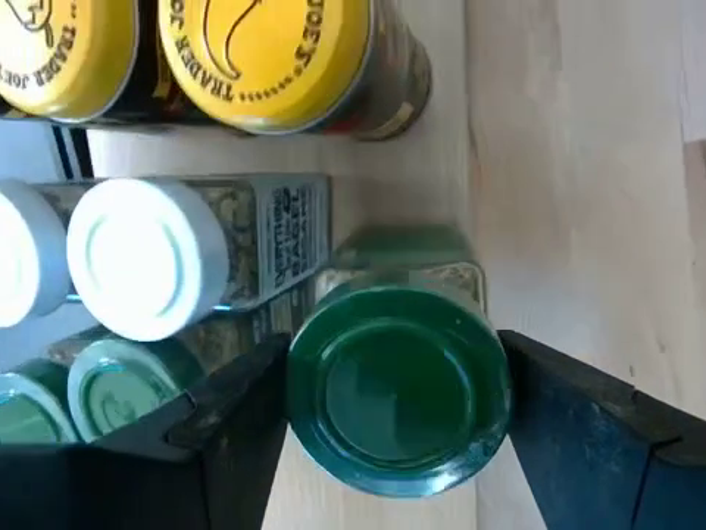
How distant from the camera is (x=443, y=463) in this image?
0.086 m

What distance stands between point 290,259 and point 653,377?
0.191 m

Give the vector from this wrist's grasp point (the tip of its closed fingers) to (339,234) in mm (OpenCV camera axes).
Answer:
(-17, -34, 112)

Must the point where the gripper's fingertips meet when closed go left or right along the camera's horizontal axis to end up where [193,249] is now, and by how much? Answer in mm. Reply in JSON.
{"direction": "left", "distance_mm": 51}

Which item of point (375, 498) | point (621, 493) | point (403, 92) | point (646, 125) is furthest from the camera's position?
point (375, 498)

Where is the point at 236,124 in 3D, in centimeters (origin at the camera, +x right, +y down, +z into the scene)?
(-2.8, -3.3, 11.2)

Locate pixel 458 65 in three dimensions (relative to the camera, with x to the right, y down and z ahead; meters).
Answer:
(0.042, -0.080, 0.192)

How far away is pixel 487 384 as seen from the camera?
0.279ft

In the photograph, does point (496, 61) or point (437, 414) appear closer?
point (437, 414)

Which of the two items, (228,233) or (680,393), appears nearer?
(228,233)

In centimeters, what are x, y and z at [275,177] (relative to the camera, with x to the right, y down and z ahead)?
(-2.8, -3.2, 17.6)

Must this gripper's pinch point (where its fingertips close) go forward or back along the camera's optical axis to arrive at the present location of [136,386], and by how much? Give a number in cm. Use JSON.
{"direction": "forward", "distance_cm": 2.4}

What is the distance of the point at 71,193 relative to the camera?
0.484ft

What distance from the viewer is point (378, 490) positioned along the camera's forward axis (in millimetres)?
88

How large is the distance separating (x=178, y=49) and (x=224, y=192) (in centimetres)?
4.1

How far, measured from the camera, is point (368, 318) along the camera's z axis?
0.086 m

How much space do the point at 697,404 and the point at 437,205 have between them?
0.164 m

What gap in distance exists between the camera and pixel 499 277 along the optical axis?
24.7cm

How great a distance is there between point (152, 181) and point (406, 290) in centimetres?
7.5

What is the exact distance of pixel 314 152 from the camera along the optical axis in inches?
8.57

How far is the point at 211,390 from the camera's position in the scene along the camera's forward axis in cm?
7.4

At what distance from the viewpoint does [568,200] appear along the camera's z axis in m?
0.230

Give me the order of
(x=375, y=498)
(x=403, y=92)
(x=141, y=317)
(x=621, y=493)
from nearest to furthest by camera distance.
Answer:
(x=621, y=493) < (x=141, y=317) < (x=403, y=92) < (x=375, y=498)

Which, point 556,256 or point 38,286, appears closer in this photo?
point 38,286

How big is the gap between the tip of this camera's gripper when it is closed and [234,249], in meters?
0.057

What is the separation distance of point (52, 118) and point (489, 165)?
0.607 ft

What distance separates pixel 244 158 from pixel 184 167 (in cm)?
3.5
